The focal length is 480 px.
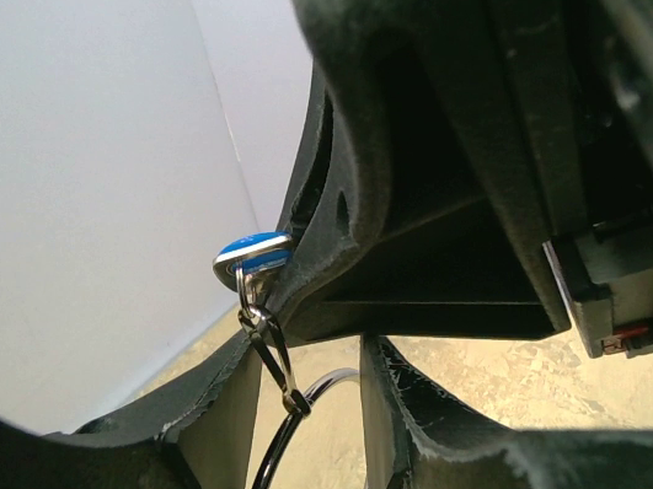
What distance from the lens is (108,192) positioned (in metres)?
0.665

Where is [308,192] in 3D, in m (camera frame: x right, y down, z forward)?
(-0.004, -0.011, 0.102)

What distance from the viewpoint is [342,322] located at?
0.425ft

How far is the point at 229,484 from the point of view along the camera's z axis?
0.310ft

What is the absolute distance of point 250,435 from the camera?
0.404ft

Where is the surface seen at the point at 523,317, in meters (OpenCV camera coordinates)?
(0.047, 0.018, 0.114)

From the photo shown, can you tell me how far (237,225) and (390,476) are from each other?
831 millimetres

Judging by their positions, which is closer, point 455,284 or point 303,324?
point 455,284

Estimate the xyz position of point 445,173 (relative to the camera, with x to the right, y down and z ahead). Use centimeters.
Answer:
(1.7, -1.0, 6.7)

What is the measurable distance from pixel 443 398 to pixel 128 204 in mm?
680

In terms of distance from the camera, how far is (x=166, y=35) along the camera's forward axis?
0.733 meters

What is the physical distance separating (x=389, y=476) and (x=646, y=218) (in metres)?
0.054

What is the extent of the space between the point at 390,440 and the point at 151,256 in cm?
70.9

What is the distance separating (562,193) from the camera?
2.45 inches

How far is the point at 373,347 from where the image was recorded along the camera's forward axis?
4.74 inches

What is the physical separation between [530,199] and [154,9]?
787 mm

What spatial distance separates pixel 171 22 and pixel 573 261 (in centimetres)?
80.1

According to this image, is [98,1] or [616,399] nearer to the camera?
[616,399]

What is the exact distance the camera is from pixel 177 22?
75.0 cm

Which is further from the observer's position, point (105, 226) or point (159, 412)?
point (105, 226)

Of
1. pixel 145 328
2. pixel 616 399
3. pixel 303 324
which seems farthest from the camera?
pixel 145 328

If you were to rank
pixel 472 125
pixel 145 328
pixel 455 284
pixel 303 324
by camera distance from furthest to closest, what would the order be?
1. pixel 145 328
2. pixel 303 324
3. pixel 455 284
4. pixel 472 125

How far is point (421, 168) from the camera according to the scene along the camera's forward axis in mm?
66
